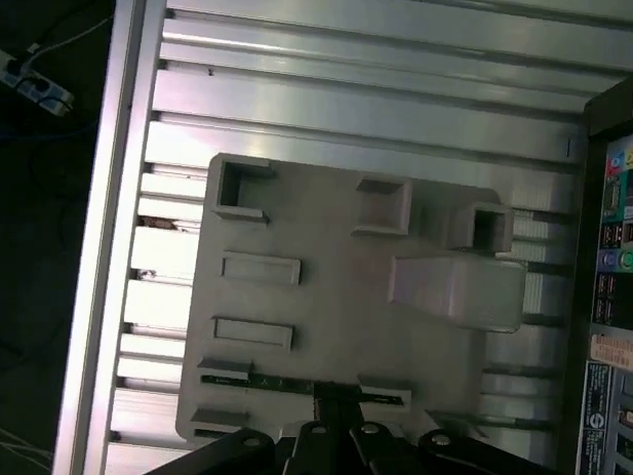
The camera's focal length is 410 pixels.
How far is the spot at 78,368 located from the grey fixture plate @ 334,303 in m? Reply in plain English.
The real-world distance between the spot at 78,368 and the grey fixture plate @ 334,303 is approximately 0.194 meters.
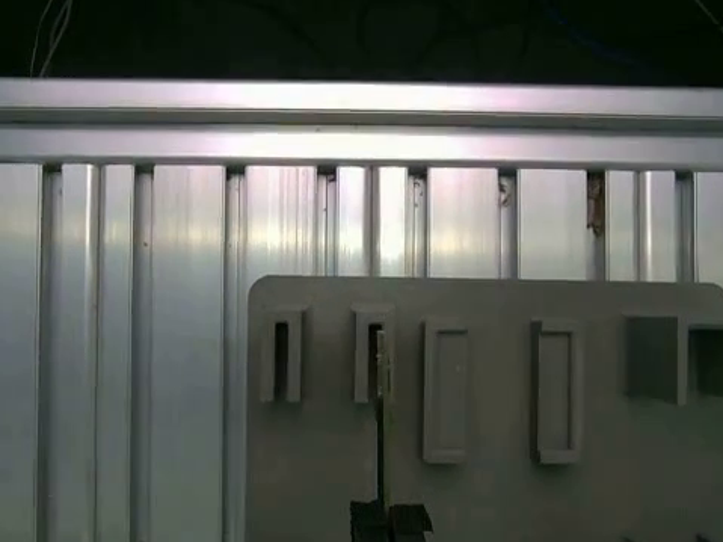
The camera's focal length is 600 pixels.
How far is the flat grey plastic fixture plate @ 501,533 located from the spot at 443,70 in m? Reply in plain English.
The real-world distance between the flat grey plastic fixture plate @ 501,533 and the spot at 443,70 is approximately 1.012 meters.
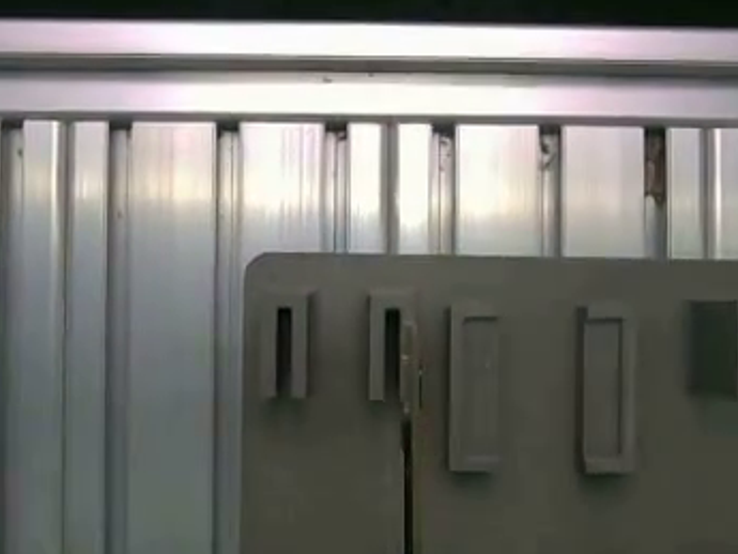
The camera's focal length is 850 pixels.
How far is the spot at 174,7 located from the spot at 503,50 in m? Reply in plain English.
The real-world distance between the spot at 174,7 and the spot at 503,50 is approximately 0.930 meters.
